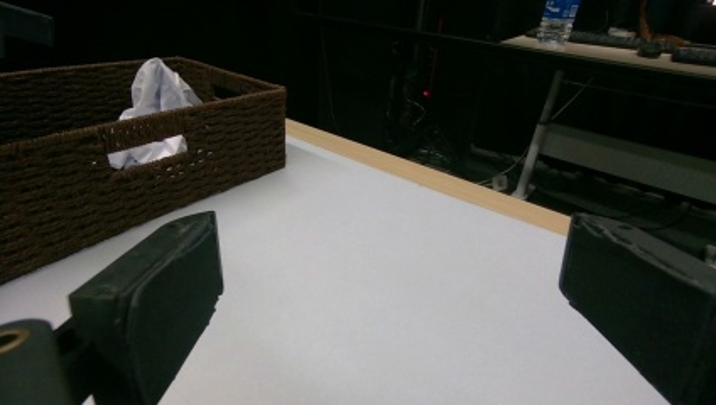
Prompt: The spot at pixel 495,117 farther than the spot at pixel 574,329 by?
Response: Depth difference is 5.6 ft.

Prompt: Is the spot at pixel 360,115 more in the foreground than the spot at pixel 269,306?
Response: no

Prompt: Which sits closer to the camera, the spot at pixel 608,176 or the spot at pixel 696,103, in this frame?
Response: The spot at pixel 696,103 is closest.

